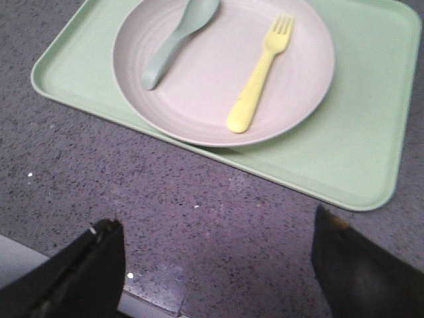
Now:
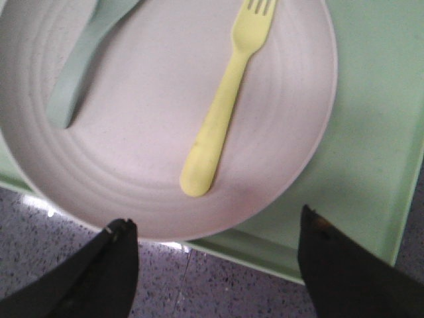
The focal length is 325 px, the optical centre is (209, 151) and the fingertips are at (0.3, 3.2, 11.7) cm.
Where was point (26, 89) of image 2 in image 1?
[129, 66]
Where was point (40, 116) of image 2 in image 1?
[136, 81]
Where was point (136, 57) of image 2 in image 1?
[201, 54]
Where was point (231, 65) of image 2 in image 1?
[262, 58]
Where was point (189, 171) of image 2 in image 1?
[233, 115]
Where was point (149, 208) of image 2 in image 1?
[204, 137]
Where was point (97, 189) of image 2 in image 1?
[170, 125]
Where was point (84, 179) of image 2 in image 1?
[162, 119]
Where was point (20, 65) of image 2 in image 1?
[128, 53]
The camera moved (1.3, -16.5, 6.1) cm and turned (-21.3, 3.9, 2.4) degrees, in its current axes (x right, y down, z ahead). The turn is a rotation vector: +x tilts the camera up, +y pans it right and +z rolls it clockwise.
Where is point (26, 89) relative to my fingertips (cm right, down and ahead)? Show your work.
In image 1: (129, 66)
Lens distortion: small
Corrected for the turn = (129, 66) rotated by (21.3, -3.9, -2.4) degrees = (79, -84)
Shift in y = -84 - 89 = -173 px
Pixels from centre = -84 - 151 = -235 px
Depth = (focal length · move down - pixels from centre · move ahead) / shift = (325 · (-16.5) - (-235) · 6.1) / (-173) = (-5362.5 - (-1433.5)) / (-173) = -3929 / (-173) = 22.7 cm
Right of the camera ≈ -12.7 cm
Down from the camera ≈ -4.2 cm
Offset = (right, down, depth) - fingertips = (-12.7, -4.2, 22.7) - (0.3, 3.2, 11.7) = (-13.0, -7.4, 11.0) cm
Between the fingers? no
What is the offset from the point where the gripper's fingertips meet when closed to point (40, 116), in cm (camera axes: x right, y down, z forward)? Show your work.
In image 1: (136, 81)
Lens distortion: small
Corrected for the turn = (136, 81) rotated by (21.3, -3.9, -2.4) degrees = (91, -62)
Shift in y = -62 - 116 = -178 px
Pixels from centre = -62 - 151 = -213 px
Depth = (focal length · move down - pixels from centre · move ahead) / shift = (325 · (-16.5) - (-213) · 6.1) / (-178) = (-5362.5 - (-1299.3)) / (-178) = -4063.2 / (-178) = 22.8 cm
Right of the camera = (x - centre x) · depth / focal length = (40 - 209) · 22.8 / 325 = -11.9 cm
Down from the camera = (y - centre y) · depth / focal length = (116 - 151) · 22.8 / 325 = -2.5 cm
Offset = (right, down, depth) - fingertips = (-11.9, -2.5, 22.8) - (0.3, 3.2, 11.7) = (-12.2, -5.7, 11.1) cm
Between the fingers? no
